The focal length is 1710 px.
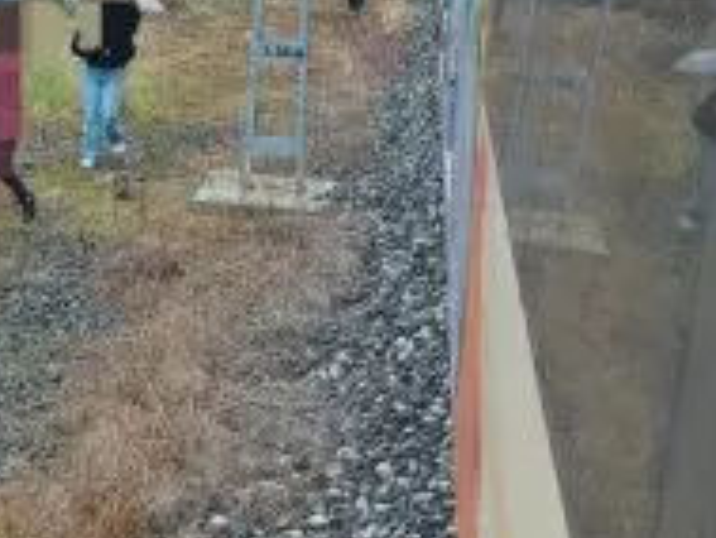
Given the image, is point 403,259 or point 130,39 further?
point 130,39

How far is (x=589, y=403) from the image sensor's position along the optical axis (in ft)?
6.51

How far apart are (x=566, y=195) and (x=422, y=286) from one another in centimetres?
657

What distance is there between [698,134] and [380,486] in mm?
4744

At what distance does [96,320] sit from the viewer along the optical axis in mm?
8594

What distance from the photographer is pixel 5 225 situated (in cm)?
1044

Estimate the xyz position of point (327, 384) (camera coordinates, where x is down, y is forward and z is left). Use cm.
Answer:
(49, 749, 14)

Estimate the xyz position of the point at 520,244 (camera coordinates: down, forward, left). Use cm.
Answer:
(-5, 308, -27)

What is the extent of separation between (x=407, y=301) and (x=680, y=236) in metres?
7.17

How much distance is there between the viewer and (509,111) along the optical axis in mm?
4017

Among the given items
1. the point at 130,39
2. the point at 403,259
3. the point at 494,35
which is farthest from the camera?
the point at 130,39

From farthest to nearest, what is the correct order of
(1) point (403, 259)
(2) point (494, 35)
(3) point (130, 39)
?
(3) point (130, 39) → (1) point (403, 259) → (2) point (494, 35)

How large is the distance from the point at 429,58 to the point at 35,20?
229 inches

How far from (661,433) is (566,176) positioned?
1.04m

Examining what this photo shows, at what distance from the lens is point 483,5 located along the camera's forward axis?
686cm

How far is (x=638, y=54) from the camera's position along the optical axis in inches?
81.2

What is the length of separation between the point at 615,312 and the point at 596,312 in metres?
0.13

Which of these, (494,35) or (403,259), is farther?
(403,259)

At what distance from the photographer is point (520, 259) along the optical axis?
9.96 ft

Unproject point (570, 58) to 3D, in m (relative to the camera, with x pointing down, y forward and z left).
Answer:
(-0.33, 2.77, -0.32)

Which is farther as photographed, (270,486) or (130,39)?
(130,39)

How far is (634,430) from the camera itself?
1.66 metres

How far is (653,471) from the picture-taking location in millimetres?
1543
